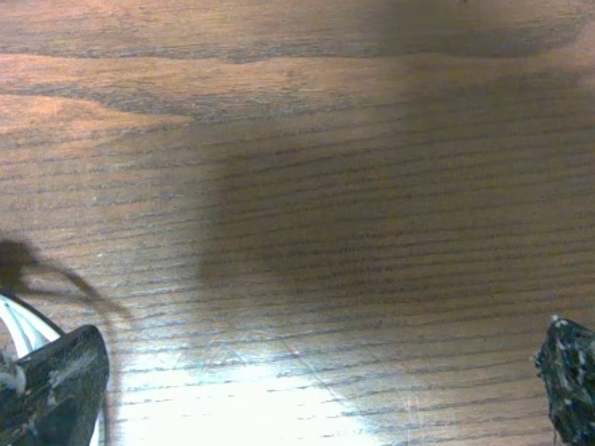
Operator: Estimate how far pixel (28,110) lies from pixel (475,220) in the physical scene.
Robot: roughly 16.1 centimetres
Operator: Would you say pixel (28,110) sits under 6 centimetres away from the camera? Return a boolean.
Robot: false
Operator: depth of pixel (475,220)
Robot: roughly 14.6 centimetres
Operator: What distance is pixel (415,271) from the camera at?
Robot: roughly 14.5 centimetres
Operator: Pixel (118,72) to pixel (56,242), how far?
Robot: roughly 6.3 centimetres
